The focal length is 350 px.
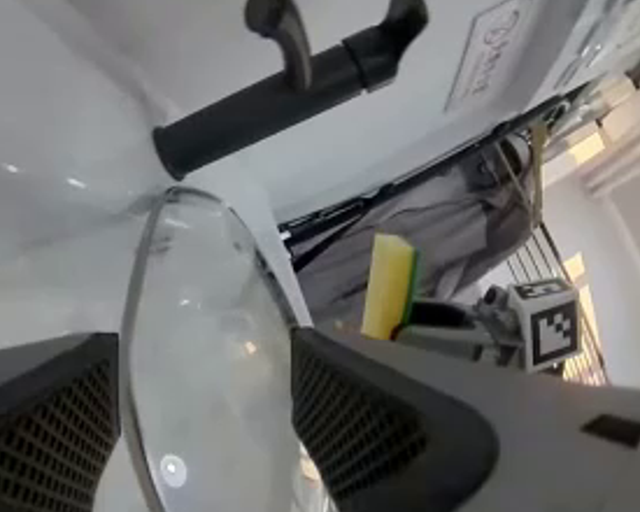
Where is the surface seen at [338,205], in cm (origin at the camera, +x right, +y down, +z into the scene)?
(4.2, -10.5, 76.3)

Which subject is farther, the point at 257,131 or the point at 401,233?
the point at 401,233

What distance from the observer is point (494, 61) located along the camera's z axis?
0.50 metres

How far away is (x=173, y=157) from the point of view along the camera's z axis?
0.21m

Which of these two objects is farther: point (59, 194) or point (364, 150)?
point (364, 150)

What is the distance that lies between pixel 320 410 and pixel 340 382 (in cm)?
1.6

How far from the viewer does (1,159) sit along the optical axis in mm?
84

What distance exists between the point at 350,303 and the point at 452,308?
0.64m

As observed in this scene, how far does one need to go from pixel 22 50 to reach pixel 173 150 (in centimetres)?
12.3

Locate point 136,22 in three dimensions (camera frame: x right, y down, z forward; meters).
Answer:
(-0.118, -0.156, 0.175)

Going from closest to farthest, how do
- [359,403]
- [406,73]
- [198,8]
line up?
[359,403], [198,8], [406,73]

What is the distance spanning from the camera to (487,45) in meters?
0.44

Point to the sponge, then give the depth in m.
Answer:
(392, 282), 0.342 m

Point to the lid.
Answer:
[217,417]

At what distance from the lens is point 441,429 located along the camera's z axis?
60mm

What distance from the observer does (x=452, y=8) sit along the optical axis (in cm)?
33.0

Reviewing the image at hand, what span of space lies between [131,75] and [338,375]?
21.5 cm

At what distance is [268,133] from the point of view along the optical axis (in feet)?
0.73

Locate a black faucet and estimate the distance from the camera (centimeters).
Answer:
(296,84), 19.8 centimeters

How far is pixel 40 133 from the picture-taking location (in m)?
0.10
